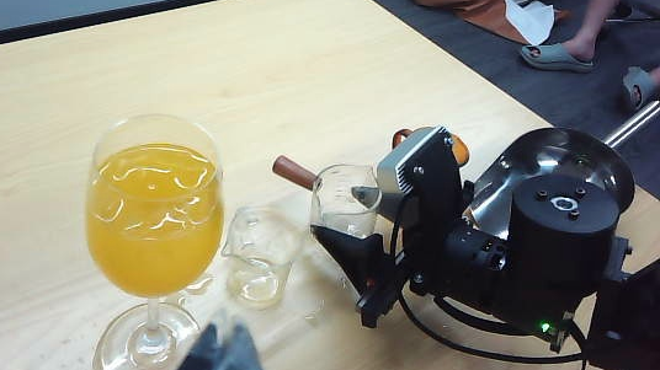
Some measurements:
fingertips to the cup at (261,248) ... 16.1 inches
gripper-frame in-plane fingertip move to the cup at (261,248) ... left: 0.3 inches; down: 10.2 inches
